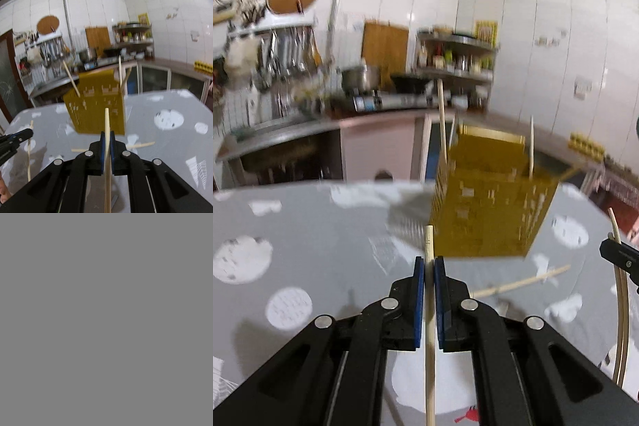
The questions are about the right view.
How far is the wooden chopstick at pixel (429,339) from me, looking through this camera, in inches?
4.1 in.

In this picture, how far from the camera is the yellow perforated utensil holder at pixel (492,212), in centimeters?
25.5 cm.

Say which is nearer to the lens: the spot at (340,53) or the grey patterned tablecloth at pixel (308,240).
The grey patterned tablecloth at pixel (308,240).

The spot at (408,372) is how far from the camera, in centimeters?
16.3 cm.

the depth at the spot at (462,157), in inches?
11.4 in.

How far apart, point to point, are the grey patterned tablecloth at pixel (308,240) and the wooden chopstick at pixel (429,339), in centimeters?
25.1 cm.

